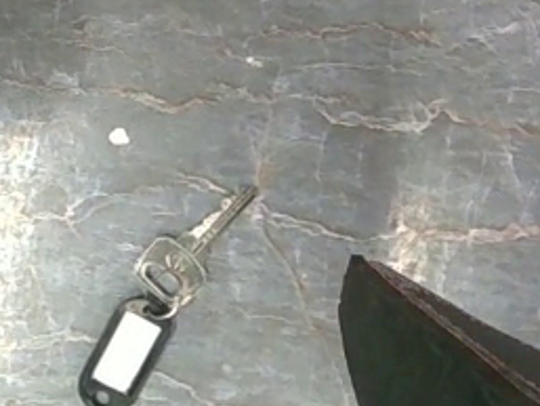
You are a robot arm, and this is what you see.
Q1. I need to know which of the spot at (471,362) and the black tag near (125,362) is farther from the camera.
A1. The farther one is the black tag near (125,362).

Q2. how much further back is the spot at (82,362) compared to the spot at (400,343)
(Unit: cm)
A2. 21 centimetres more distance.

Q3. distance camera the spot at (167,55)
(Unit: cm)
A3. 33 centimetres.

